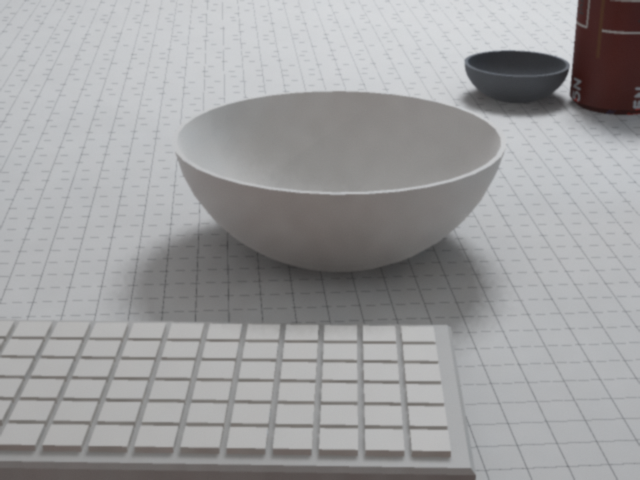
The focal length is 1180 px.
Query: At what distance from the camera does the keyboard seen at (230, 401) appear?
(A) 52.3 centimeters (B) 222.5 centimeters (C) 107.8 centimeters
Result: (A)
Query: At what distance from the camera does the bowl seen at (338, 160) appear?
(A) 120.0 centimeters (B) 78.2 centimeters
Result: (B)
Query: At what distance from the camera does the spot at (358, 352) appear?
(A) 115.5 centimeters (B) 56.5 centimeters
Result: (B)
